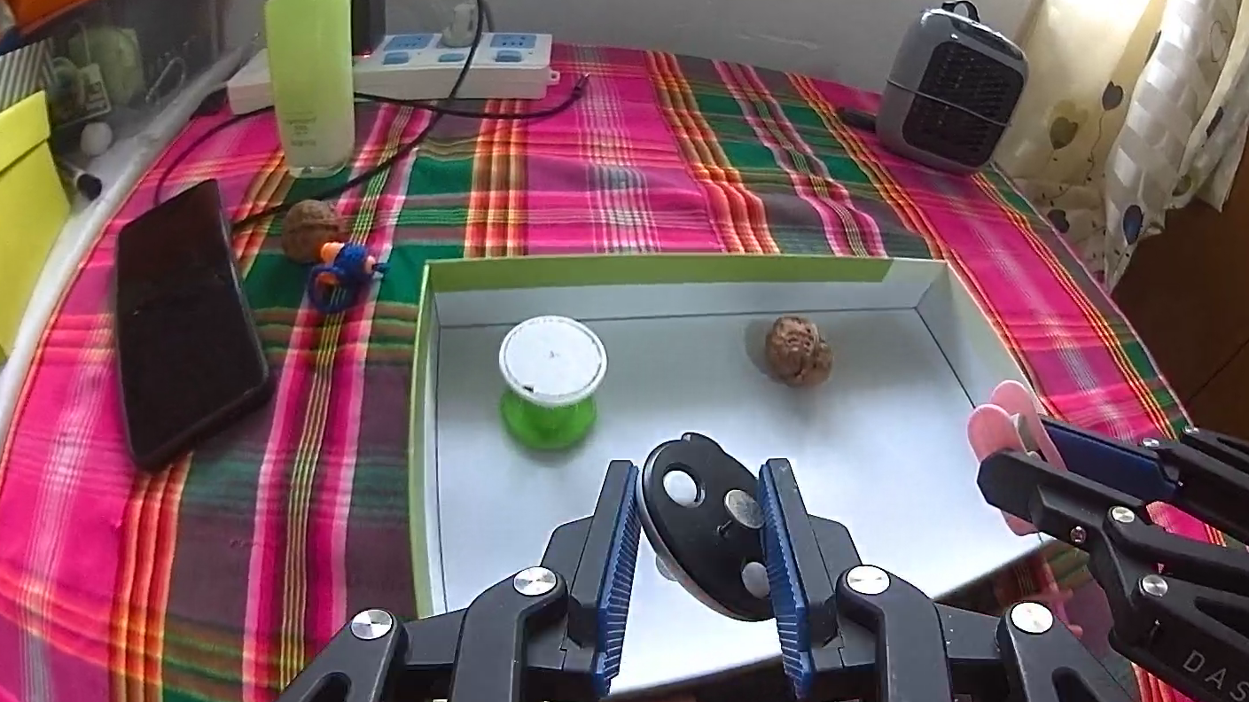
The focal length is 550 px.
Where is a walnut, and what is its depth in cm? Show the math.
Pixel: (798, 349)
Endpoints: (797, 316), (797, 386)
Size in the image = 386 - 316 = 70 px
True size ~ 2.8 cm
Distance from the camera = focal length * true size / size in the image = 550 * 2.8 / 70 = 22.0 cm
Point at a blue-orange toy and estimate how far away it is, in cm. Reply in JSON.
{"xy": [344, 268], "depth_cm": 18.9}
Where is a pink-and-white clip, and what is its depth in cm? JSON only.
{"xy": [1009, 414], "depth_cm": 15.2}
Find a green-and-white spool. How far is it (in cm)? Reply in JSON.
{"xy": [550, 380], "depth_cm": 16.0}
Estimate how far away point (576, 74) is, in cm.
38.2
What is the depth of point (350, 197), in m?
0.239
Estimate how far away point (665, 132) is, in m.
0.346
